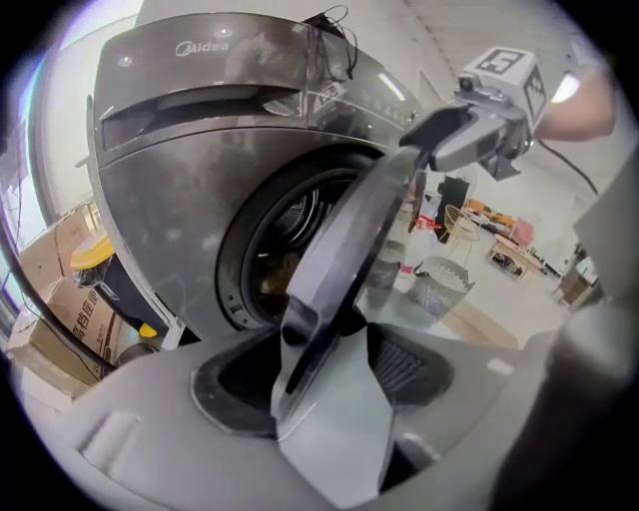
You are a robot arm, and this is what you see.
Operator: Please report the distance between the lens and the surface at x=269, y=175. In mm, please. No need to be exact.
Robot: 137
Operator: What's the distance from my viewpoint to the surface at x=228, y=150? In mm, please. No need to be exact.
Robot: 102
Operator: From where this photo was taken, how far away is the surface at x=313, y=145? In mm, please. No need to be exact.
Robot: 141
Operator: For this photo, is the surface at x=219, y=317 or the surface at x=419, y=131 closer to the camera?
Robot: surface at x=419, y=131
Operator: Order the surface at x=263, y=228 and the surface at x=246, y=175 by distance to the camera: which is closest?
Robot: surface at x=246, y=175
Operator: Report the point-to-point distance between the surface at x=263, y=228 and the surface at x=246, y=175. In mm, please. No need to be exact.
Robot: 65
